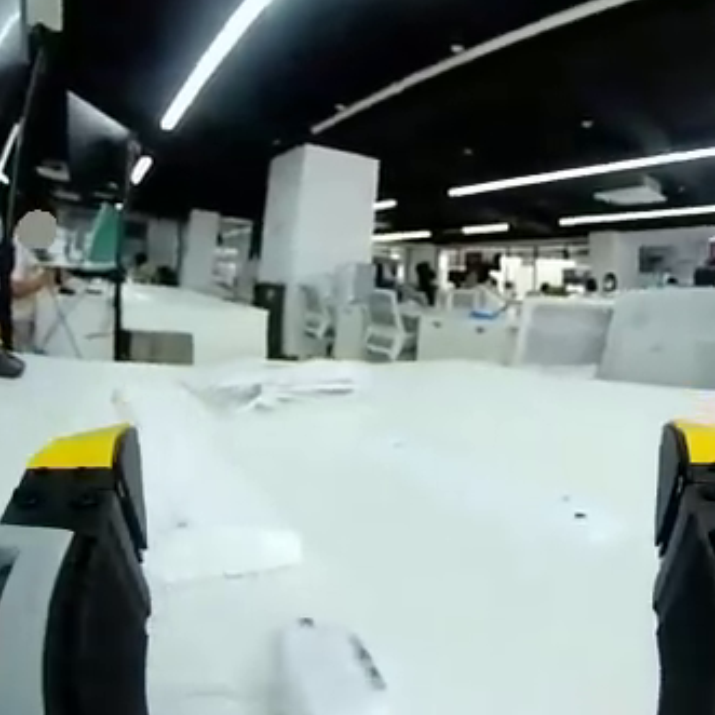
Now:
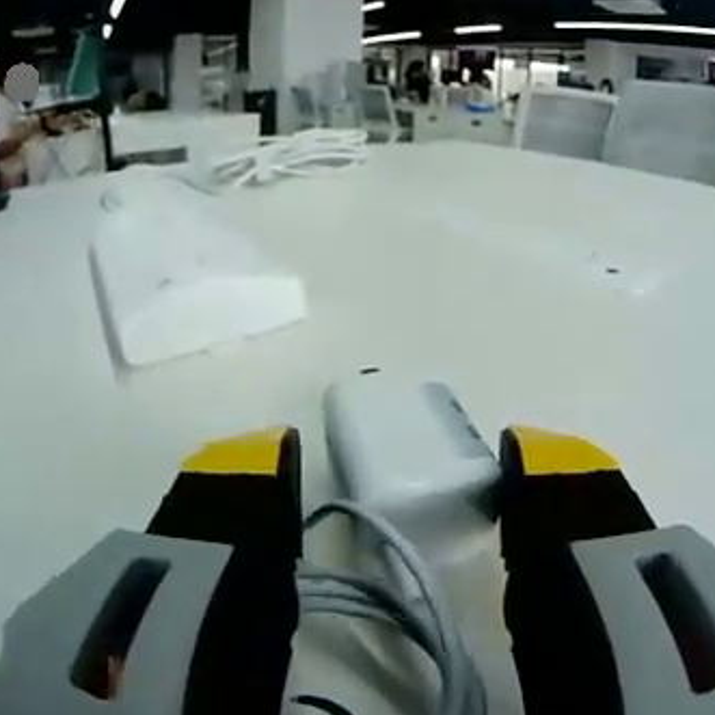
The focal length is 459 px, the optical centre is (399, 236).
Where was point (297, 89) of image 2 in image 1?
[305, 287]
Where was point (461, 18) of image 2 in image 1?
[468, 218]
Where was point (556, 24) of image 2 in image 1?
[560, 221]
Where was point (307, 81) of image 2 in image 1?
[316, 279]
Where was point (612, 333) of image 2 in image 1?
[562, 583]
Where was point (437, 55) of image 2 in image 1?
[445, 254]
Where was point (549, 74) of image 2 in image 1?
[554, 271]
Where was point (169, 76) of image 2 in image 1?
[183, 249]
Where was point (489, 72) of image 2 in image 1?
[495, 272]
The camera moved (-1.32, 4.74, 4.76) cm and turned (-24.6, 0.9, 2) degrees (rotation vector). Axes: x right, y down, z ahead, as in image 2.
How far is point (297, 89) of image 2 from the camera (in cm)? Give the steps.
Same point in image 1: (305, 287)
Lens distortion: too large to triangulate
Depth: about 436.0 cm
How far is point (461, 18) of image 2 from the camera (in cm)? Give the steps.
Same point in image 1: (468, 218)
Lens distortion: too large to triangulate
Depth: about 473.2 cm
